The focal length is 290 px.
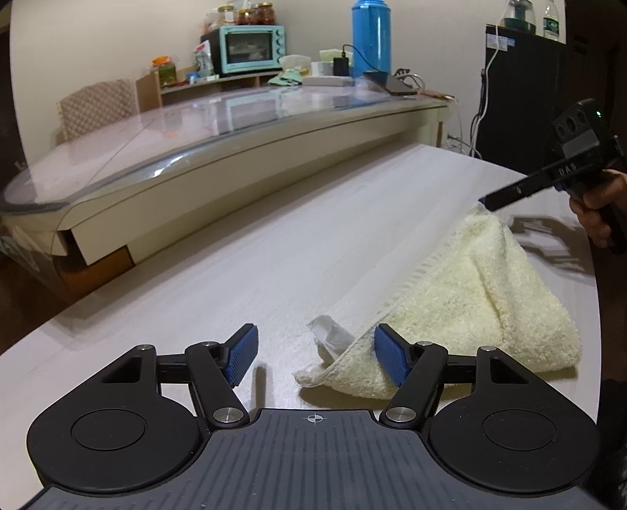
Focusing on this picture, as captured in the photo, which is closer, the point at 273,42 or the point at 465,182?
the point at 465,182

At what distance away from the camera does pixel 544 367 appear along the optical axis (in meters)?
0.127

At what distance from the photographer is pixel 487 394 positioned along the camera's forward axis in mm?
62

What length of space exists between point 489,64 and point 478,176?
2.032 ft

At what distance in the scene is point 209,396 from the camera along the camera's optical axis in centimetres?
6.9

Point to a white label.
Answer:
[331,337]

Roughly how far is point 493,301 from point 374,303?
85mm

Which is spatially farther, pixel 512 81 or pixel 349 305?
pixel 512 81

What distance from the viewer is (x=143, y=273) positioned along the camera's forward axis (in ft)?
0.794

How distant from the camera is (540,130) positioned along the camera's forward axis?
637mm

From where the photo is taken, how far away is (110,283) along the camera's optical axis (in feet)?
0.756

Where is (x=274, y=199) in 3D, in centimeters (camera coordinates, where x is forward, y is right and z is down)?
(35.2, -5.0, -7.4)

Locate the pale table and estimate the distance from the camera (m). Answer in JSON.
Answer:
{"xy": [235, 255], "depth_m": 0.260}

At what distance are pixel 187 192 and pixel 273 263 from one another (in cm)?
11.3

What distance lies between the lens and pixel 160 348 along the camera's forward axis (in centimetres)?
17.5

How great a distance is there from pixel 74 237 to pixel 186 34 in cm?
176.2

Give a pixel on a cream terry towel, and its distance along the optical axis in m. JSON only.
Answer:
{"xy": [490, 306], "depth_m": 0.163}

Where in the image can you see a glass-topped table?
(196, 130)

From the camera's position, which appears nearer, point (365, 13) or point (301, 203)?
point (301, 203)

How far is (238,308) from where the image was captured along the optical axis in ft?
0.677

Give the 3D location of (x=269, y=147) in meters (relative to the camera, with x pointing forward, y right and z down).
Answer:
(0.317, -0.054, -0.129)
